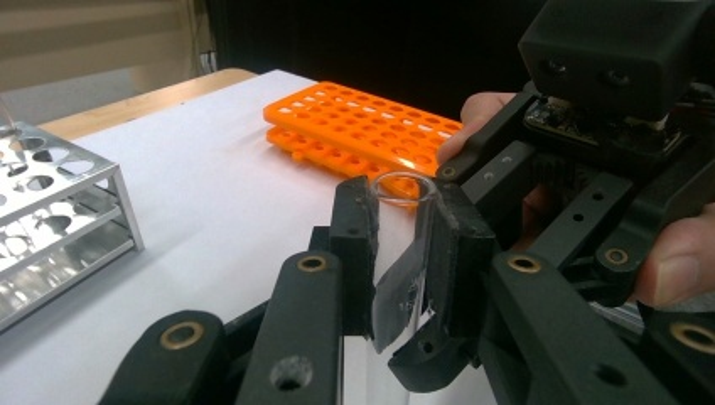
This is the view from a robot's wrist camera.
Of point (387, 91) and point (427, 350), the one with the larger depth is point (387, 91).
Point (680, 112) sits 11.7 cm from the camera.
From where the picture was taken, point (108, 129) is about 41.0 cm away.
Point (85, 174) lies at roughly 21.9 cm from the camera.
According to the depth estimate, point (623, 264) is 9.9 cm from the camera.
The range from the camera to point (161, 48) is 160.6 cm.
